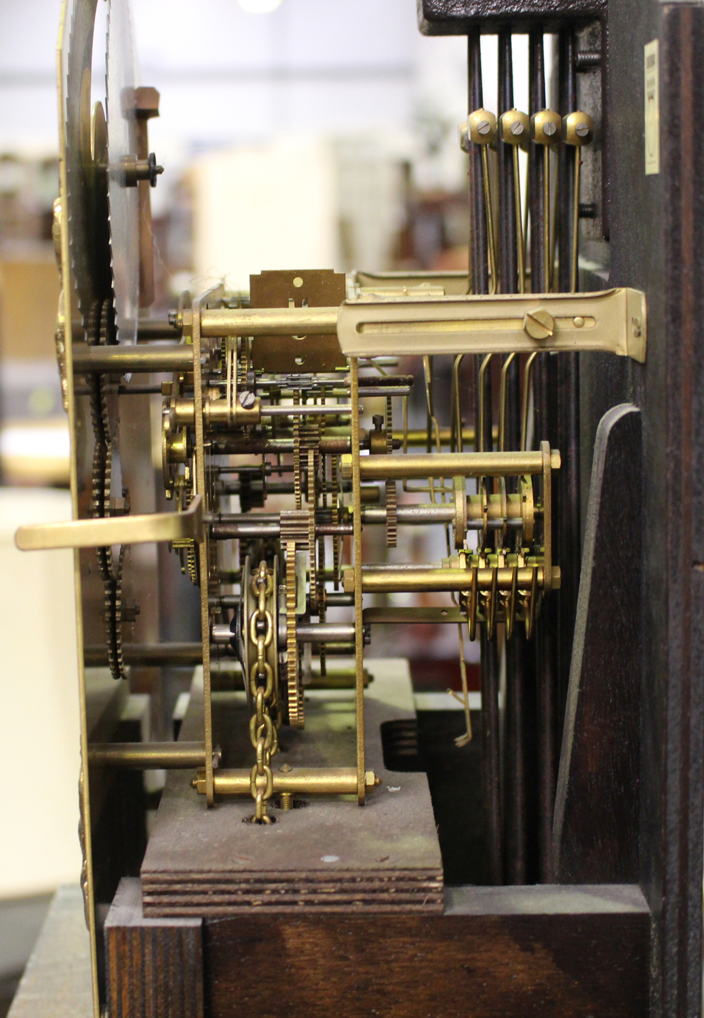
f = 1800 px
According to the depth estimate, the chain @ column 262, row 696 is 69 cm from the camera.
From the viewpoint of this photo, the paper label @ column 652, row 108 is 64 cm away.
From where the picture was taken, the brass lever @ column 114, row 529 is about 64 cm away.
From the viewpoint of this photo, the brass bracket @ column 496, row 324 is 67 cm away.
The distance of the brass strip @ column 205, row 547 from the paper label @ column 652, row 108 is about 23 cm.
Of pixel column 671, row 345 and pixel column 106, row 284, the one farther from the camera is pixel column 106, row 284.
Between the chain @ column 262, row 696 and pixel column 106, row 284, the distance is 18 cm.
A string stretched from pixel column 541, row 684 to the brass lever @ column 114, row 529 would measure 21 cm.
